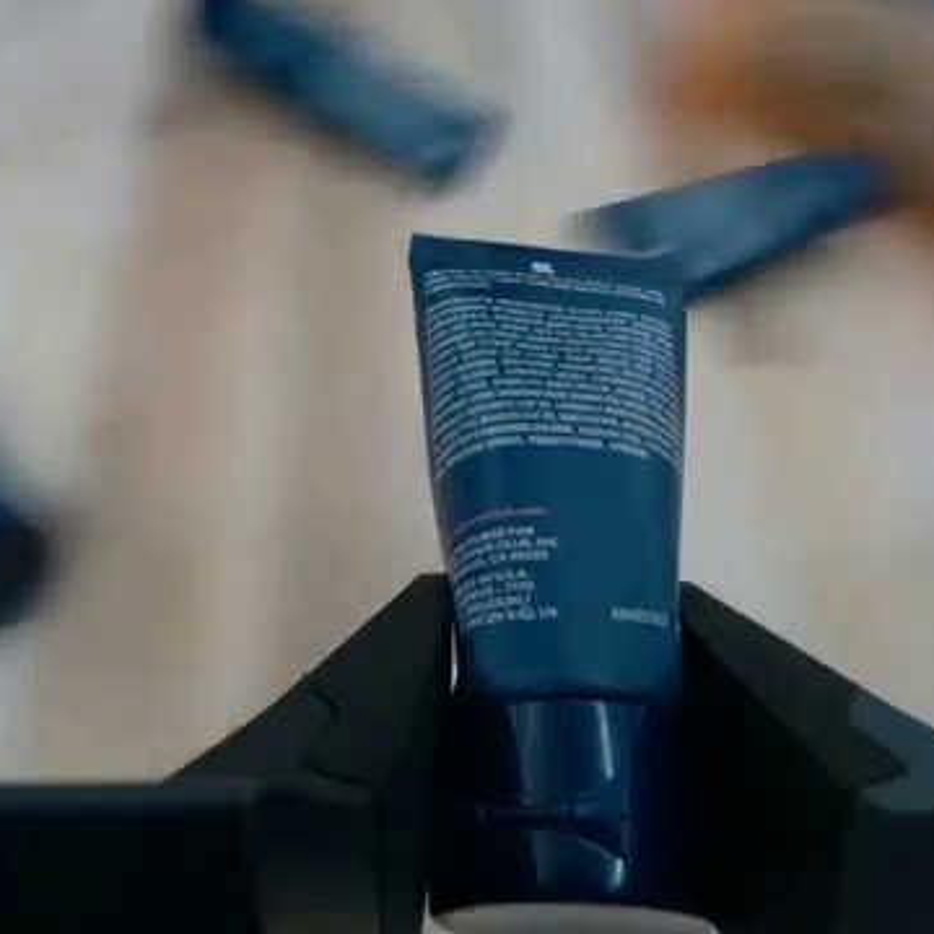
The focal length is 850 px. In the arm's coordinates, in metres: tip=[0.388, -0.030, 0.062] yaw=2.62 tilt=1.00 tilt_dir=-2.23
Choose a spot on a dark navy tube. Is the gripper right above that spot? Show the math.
Dark navy tube: pixel (546, 442)
Where the gripper would land: (557, 614)
Error right in the picture ~ -0.010 m
Error up in the picture ~ 0.005 m
Picture right, in the arm's axes = (cos(yaw), sin(yaw)) = (cos(2.62), sin(2.62)) = (-0.867, 0.498)
Picture up, in the arm's axes = (-sin(yaw), cos(yaw)) = (-0.498, -0.867)
Move = error right * picture right + error up * picture up = -0.010 * (-0.867, 0.498) + 0.005 * (-0.498, -0.867) = (0.006, -0.009) m
New position = tip + move = (0.388, -0.030) + (0.006, -0.009) = (0.394, -0.039) m
Distance to move = sqrt(0.006**2 + (-0.009)**2) = 0.011 m
Lined up (within 0.02 m)? 0.011 < 0.02, so yes
